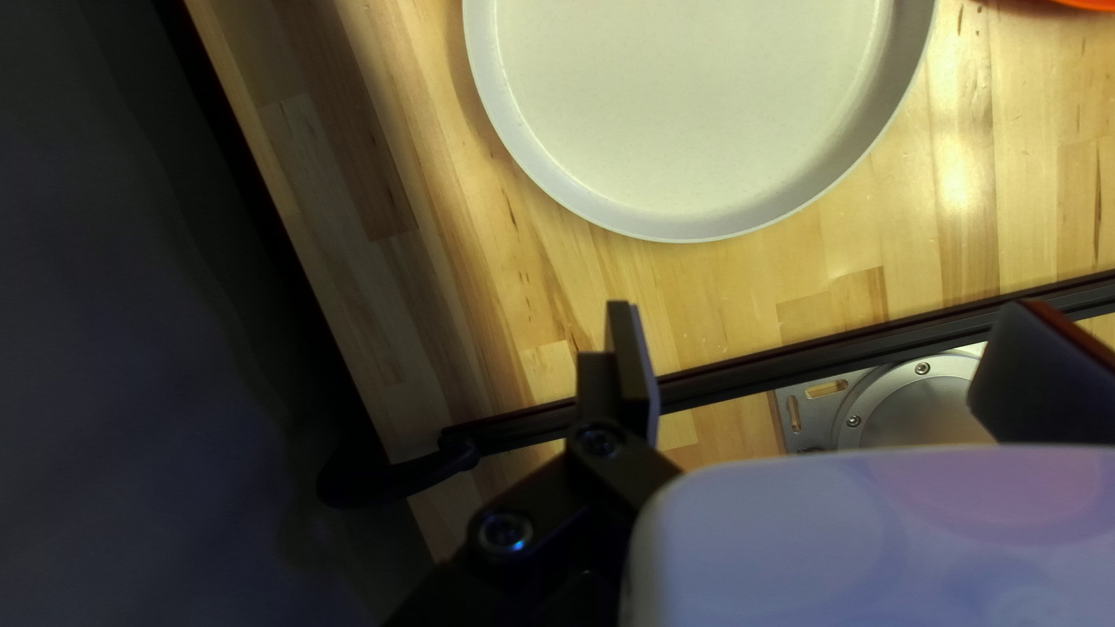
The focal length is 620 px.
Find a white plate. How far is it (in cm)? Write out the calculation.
Pixel: (698, 105)
Edge pixels: (491, 121), (889, 121)
Span in the image = 889 − 491 = 398 px
Actual span ≈ 22.4 cm
Distance from the camera = focal length × actual span ÷ span in the image = 620 × 22.4 ÷ 398 = 34.9 cm
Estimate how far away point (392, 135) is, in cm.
37.5
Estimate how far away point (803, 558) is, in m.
0.066
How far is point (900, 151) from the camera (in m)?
0.368
